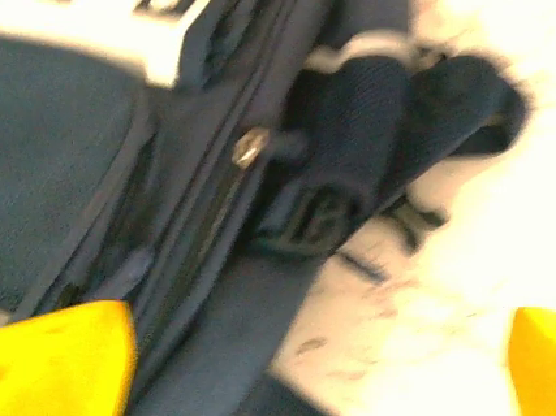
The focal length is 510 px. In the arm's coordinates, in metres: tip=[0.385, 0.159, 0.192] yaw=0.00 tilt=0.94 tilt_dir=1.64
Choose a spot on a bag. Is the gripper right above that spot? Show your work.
Bag: at (168, 87)
Spot straight below the gripper: (352, 385)
Error right in the image ≈ -0.072 m
Error up in the image ≈ 0.109 m
Image right, in the arm's axes = (cos(yaw), sin(yaw)) = (cos(0.00), sin(0.00)) = (1.000, 0.000)
Image up, in the arm's axes = (-sin(yaw), cos(yaw)) = (0.000, 1.000)
Move = error right × image right + error up × image up = -0.072 × (1.000, 0.000) + 0.109 × (0.000, 1.000) = (-0.072, 0.109) m
Target = tip + move = (0.385, 0.159) + (-0.072, 0.109) = (0.313, 0.268) m
Length of the move = √((-0.072)² + 0.109²) = 0.131 m
Lined up (within 0.02 m)? 0.131 ≥ 0.02, so no
